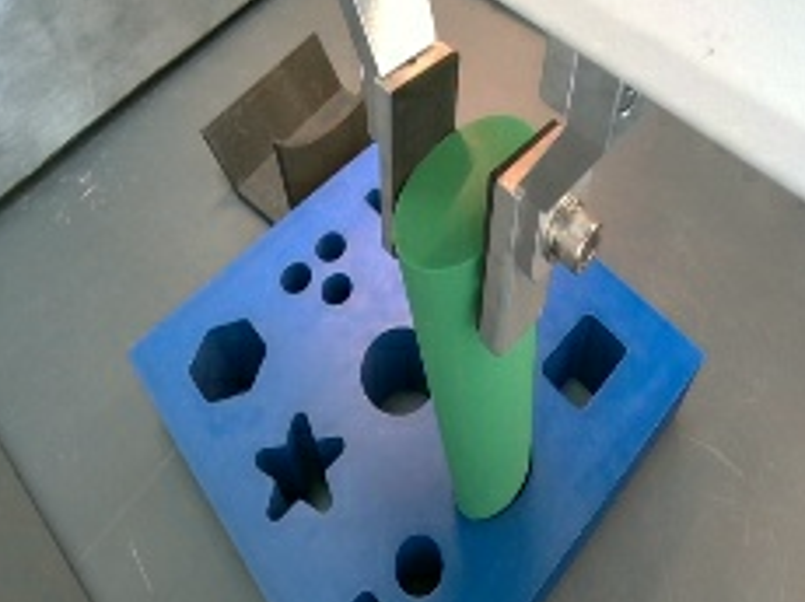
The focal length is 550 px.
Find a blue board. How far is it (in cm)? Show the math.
Pixel: (288, 386)
Endpoints: (184, 304), (553, 575)
Size in the image = √((553 − 184)² + (575 − 304)²) = 458 px
Physical size ≈ 23.6 cm
Distance from the camera = focal length × physical size / size in the image = 550 × 23.6 / 458 = 28.3 cm
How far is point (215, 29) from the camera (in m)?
0.522
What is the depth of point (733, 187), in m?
0.411
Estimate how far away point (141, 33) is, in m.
0.484
